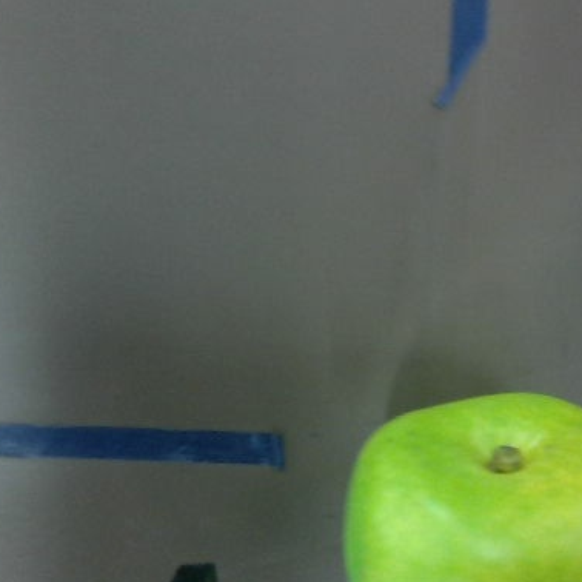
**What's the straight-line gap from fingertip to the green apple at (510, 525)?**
2.5 centimetres

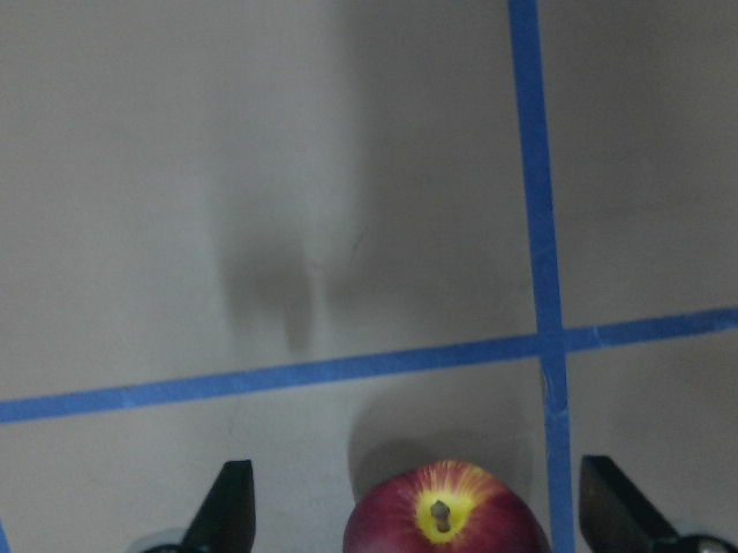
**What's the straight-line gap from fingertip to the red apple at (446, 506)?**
3.6 centimetres

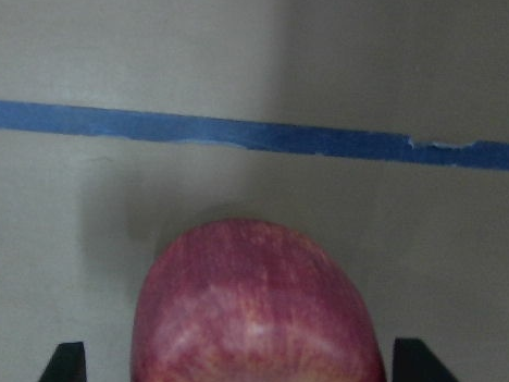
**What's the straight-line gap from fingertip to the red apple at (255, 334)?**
3.9 centimetres

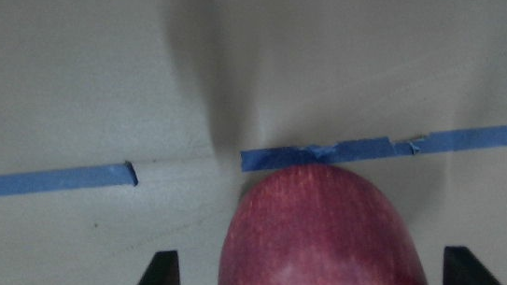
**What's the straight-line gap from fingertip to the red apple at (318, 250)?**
3.1 centimetres

